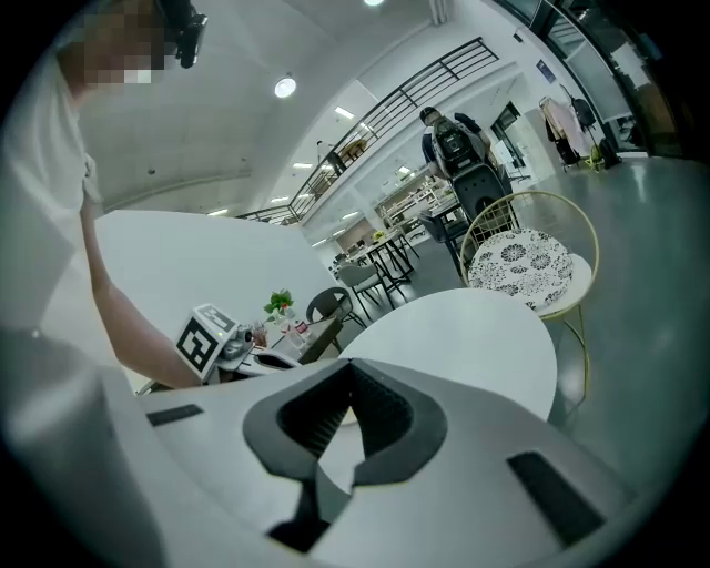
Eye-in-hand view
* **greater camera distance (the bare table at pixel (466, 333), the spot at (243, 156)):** the spot at (243, 156)
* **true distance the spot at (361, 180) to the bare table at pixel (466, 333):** 4.966 metres
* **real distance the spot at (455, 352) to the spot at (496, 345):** 0.076 metres
